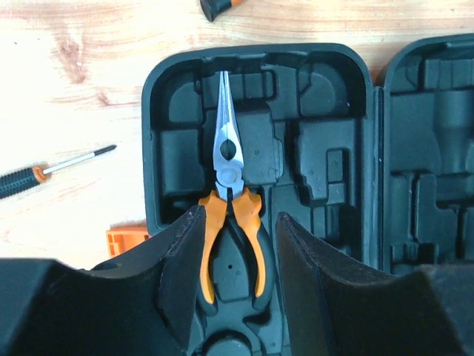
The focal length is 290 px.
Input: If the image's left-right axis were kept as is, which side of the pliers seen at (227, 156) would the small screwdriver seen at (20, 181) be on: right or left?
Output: left
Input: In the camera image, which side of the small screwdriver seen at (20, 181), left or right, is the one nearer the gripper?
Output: right
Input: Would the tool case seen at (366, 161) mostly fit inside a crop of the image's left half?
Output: no
